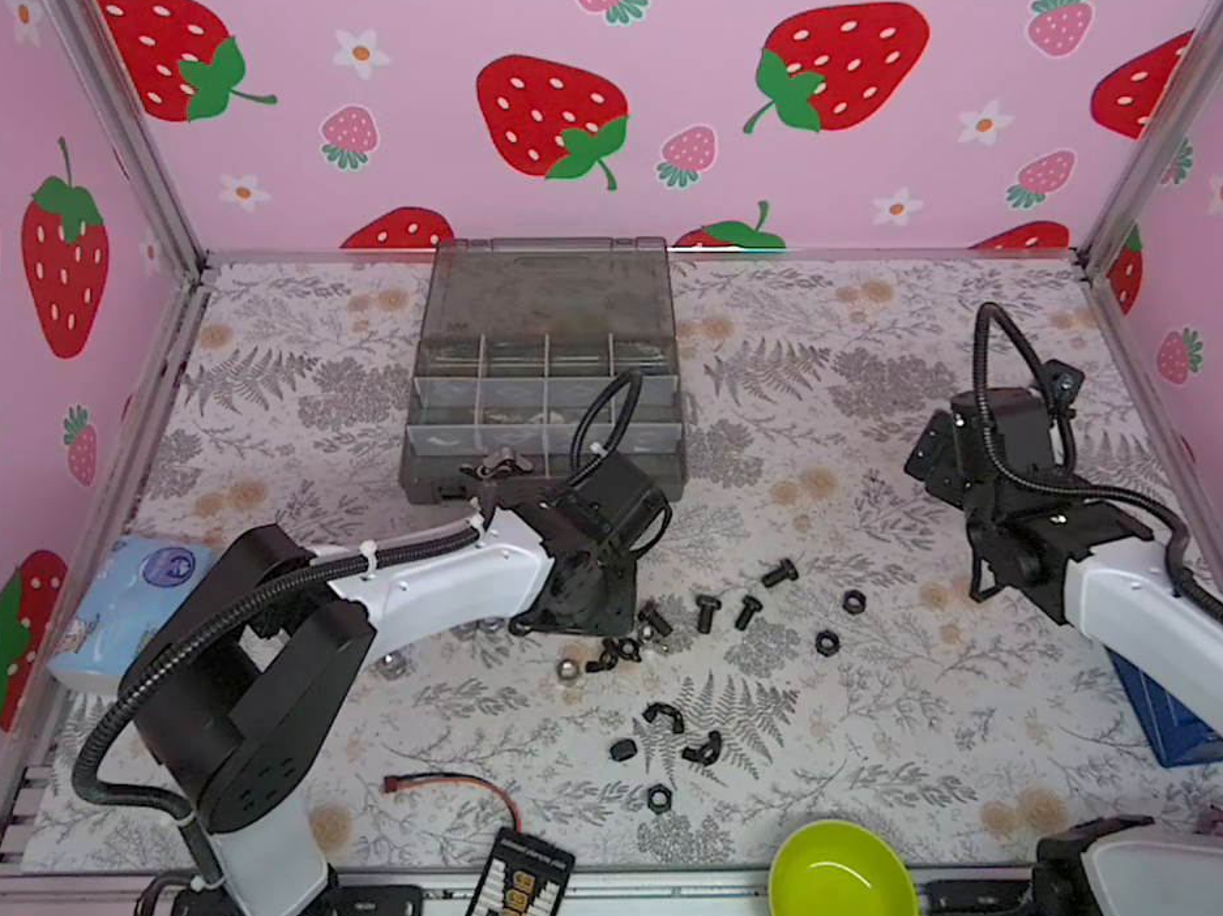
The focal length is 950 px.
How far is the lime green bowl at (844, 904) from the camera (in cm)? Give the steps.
Physical span ≈ 11.7 cm
Edges: (768, 904), (920, 904)
Apparent span = 920 − 768 = 152 px
Depth = focal length × physical span / apparent span = 950 × 11.7 / 152 = 73.1 cm
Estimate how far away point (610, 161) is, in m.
1.162
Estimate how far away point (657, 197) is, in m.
1.201
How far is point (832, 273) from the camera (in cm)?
122.1
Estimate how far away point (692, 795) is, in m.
0.825
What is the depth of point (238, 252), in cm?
126.1
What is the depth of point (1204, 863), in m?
0.554
